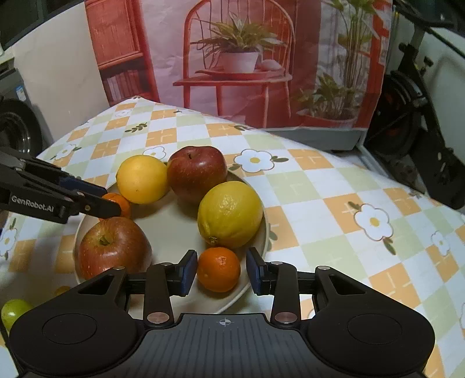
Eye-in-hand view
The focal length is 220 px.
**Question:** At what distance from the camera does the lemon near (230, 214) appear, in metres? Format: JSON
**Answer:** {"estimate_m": 0.165}

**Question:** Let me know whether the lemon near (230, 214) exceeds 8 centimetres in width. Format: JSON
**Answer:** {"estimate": false}

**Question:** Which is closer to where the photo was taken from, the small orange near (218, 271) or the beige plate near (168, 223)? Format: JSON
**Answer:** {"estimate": "small orange"}

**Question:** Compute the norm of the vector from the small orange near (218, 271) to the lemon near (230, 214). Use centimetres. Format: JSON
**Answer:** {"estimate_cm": 4.3}

